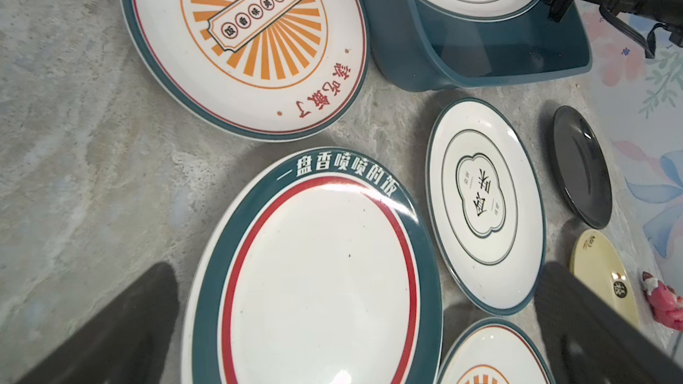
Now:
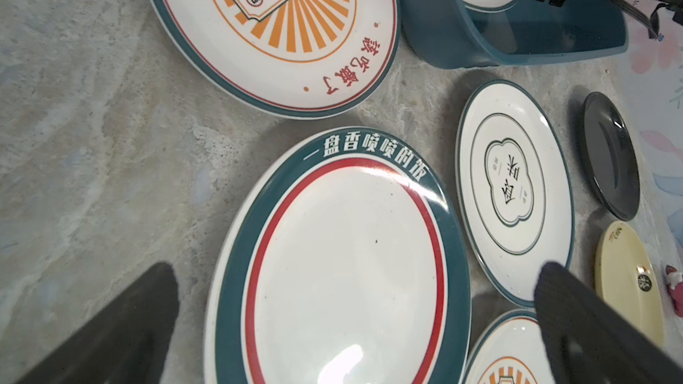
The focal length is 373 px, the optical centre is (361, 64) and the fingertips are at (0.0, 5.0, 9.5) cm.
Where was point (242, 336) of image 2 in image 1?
[218, 349]
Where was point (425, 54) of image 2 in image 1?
[393, 78]
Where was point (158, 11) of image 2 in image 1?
[137, 45]
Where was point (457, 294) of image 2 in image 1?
[430, 305]
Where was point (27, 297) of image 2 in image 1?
[13, 317]
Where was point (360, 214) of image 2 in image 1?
[333, 230]
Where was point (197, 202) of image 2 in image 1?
[176, 223]
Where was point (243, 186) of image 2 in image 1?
[220, 206]
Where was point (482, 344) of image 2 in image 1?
[453, 354]
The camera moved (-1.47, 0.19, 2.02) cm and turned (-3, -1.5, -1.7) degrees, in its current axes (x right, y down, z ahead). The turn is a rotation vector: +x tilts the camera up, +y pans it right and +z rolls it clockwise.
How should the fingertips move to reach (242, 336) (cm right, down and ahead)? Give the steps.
Match in image 1: (218, 349)
Lens distortion: small
Without the rotation = (218, 349) rotated by (3, 1.5, 1.7) degrees = (226, 313)
Parallax in y = 313 - 336 = -23 px
Pixels from centre = 313 - 64 = 249 px
Depth = (focal length * move down - pixels from centre * move ahead) / parallax = (373 * 0.19 - 249 * 2.02) / (-23) = (70.87 - 502.98) / (-23) = -432.11 / (-23) = 18.8 cm
Right of the camera ~ -6.0 cm
Down from the camera ~ 12.8 cm
Offset = (right, down, depth) - fingertips = (-6.0, 12.8, 18.8) - (0.0, 5.0, 9.5) = (-6.0, 7.8, 9.3) cm
Would closing now pinch that exact spot? no
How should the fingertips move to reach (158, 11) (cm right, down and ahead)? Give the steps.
Match in image 1: (137, 45)
Lens distortion: small, but non-square pixels can throw off triangulation
Depth ~ 18.4 cm
Right of the camera = (x - centre x) * depth / focal length = (158 - 361) * 18.4 / 373 = -10.0 cm
Down from the camera = (y - centre y) * depth / focal length = (11 - 64) * 18.4 / 373 = -2.6 cm
Offset = (right, down, depth) - fingertips = (-10.0, -2.6, 18.4) - (0.0, 5.0, 9.5) = (-10.0, -7.6, 8.9) cm
Would closing now pinch that exact spot? no
